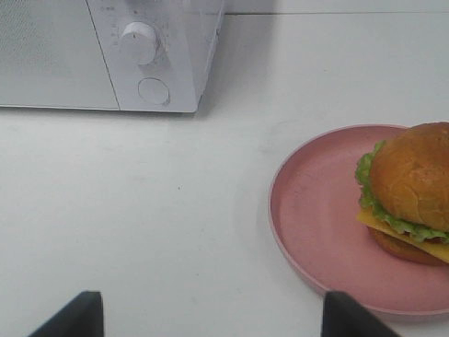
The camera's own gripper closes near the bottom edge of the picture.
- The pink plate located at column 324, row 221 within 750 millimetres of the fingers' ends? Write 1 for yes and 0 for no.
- 1
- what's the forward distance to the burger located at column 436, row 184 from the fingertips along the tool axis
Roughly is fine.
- around 0.20 metres
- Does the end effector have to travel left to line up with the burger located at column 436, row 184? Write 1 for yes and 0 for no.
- 0
